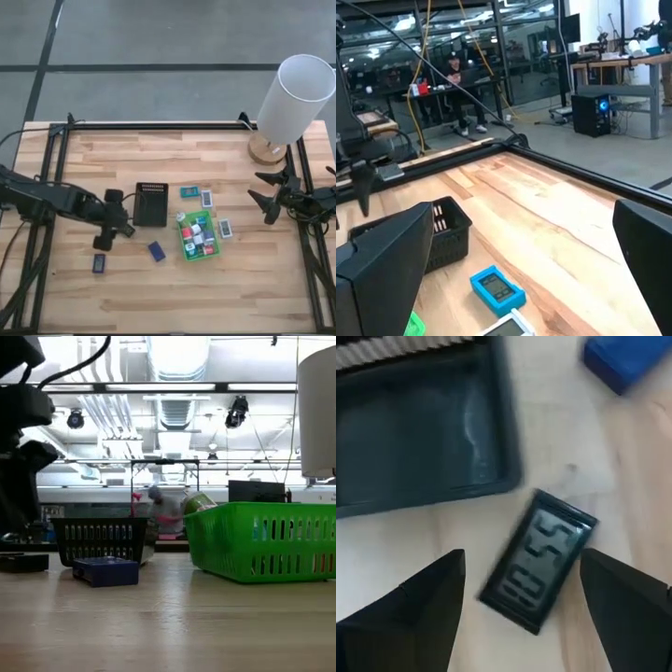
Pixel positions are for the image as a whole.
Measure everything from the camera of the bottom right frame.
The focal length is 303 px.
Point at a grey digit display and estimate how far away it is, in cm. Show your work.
Position in the image: (537, 563)
Opposite edges: (507, 617), (567, 503)
Apparent size = √((567 − 507)² + (617 − 503)²) = 129 px
True size ≈ 6.2 cm
Depth = focal length × true size ÷ apparent size = 303 × 6.2 ÷ 129 = 14.6 cm
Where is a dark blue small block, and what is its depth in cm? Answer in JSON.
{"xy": [627, 357], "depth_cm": 14.7}
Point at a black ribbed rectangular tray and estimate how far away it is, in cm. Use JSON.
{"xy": [392, 439], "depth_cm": 17.6}
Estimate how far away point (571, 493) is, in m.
0.16
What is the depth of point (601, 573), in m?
0.09
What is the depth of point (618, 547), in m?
0.15
